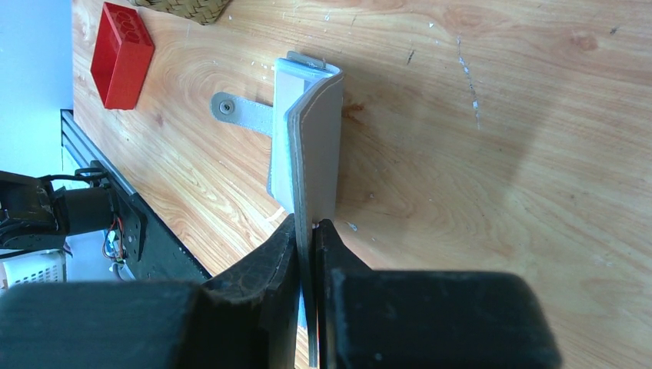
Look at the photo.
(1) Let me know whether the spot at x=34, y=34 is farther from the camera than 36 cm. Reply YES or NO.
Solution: YES.
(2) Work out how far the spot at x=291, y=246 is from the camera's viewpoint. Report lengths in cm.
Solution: 11.1 cm.
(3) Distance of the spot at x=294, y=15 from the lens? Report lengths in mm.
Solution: 219 mm.
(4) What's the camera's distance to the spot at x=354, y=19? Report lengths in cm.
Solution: 18.9 cm.
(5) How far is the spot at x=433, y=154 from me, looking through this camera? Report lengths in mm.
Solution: 168 mm.
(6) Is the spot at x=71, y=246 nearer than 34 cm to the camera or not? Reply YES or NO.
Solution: NO.
